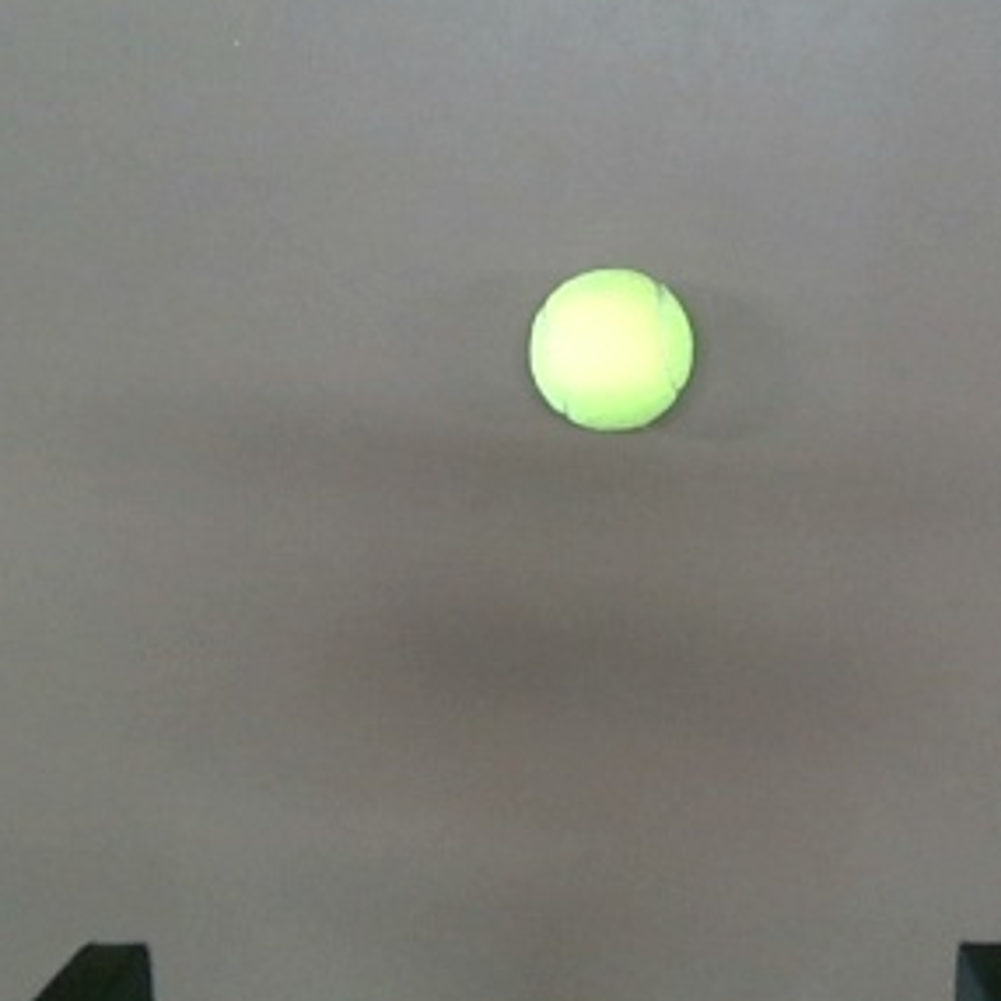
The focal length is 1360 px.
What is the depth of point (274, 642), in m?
0.600
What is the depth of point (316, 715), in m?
0.608
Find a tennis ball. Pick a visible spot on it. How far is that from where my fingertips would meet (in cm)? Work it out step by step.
Where the fingertips would meet: pixel (559, 965), depth ≈ 16.4 cm
Tennis ball: pixel (614, 341), depth ≈ 51.9 cm
Forward = object depth − fingertip depth = 51.9 − 16.4 = 35.5 cm
Right of the fingertips ≈ -0.1 cm
Down from the fingertips ≈ -10.5 cm
Total distance = √(forward² + right² + down²) = √(35.5² + (-0.1)² + (-10.5)²) = 37.0 cm
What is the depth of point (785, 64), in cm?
54.1
